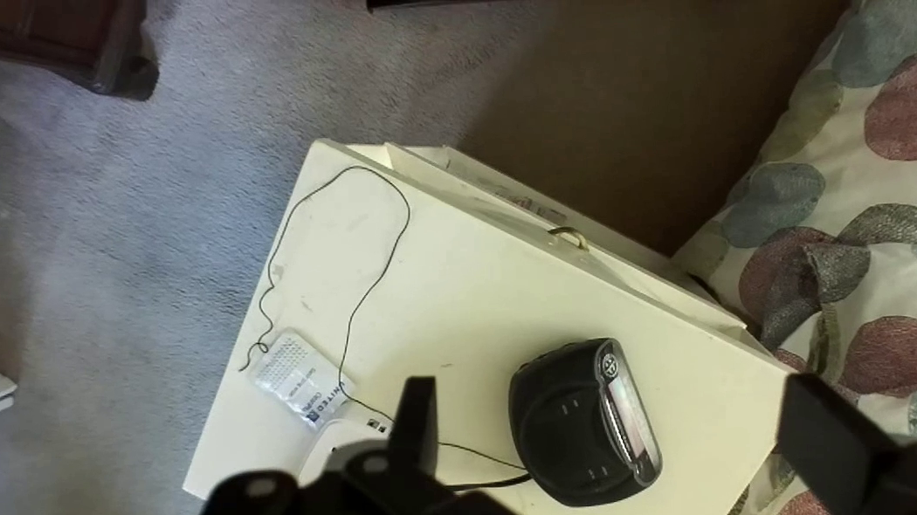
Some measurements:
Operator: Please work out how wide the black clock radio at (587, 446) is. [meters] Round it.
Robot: 0.11 meters
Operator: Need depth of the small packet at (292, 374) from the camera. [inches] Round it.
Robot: 22 inches
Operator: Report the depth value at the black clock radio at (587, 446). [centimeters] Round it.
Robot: 50 centimeters
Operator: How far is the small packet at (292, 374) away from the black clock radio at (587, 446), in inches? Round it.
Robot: 10 inches
